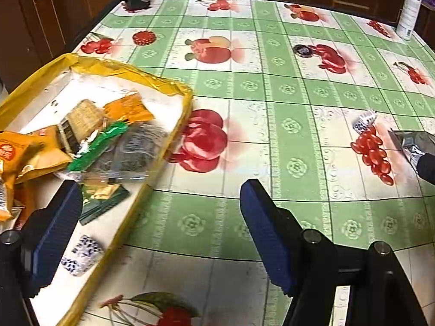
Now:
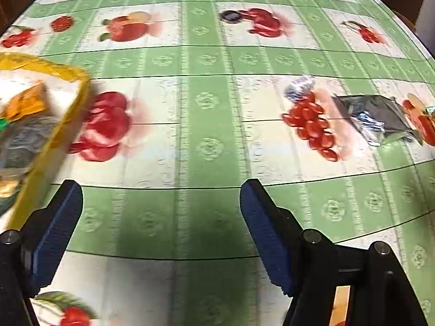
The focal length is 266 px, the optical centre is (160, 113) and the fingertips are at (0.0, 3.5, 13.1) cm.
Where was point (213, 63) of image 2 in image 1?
[292, 93]
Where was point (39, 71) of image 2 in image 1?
[135, 81]
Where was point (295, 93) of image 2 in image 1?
[362, 125]
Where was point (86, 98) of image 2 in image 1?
[189, 112]
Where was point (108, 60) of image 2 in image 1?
[198, 79]
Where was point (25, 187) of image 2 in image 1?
[135, 191]
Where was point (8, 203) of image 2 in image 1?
[107, 205]
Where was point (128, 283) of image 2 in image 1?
[229, 283]
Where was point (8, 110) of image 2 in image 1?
[110, 115]
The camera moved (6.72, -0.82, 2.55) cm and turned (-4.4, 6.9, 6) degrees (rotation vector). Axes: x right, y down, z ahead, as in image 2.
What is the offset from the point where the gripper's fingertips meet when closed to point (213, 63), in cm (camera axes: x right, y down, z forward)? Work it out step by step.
Match in image 1: (292, 93)
Lens distortion: too large to triangulate
Depth by eye ≈ 30.5 cm
Right of the camera = (x − centre x) × depth ÷ focal length = (213 − 160) × 30.5 ÷ 266 = 6.1 cm
Down from the camera = (y − centre y) × depth ÷ focal length = (63 − 113) × 30.5 ÷ 266 = -5.7 cm
From the fingertips = (right, down, depth) − fingertips = (6.1, -5.7, 30.5) − (0.0, 3.5, 13.1) = (6.1, -9.2, 17.4) cm
Would the fingertips close on that exact spot? no
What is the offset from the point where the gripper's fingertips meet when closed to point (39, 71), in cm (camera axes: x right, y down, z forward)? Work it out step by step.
Match in image 1: (135, 81)
Lens distortion: too large to triangulate
Depth by eye ≈ 28.1 cm
Right of the camera ≈ -13.9 cm
Down from the camera ≈ -4.8 cm
From the fingertips = (right, down, depth) − fingertips = (-13.9, -4.8, 28.1) − (0.0, 3.5, 13.1) = (-13.9, -8.3, 15.0) cm
Would the fingertips close on that exact spot? no
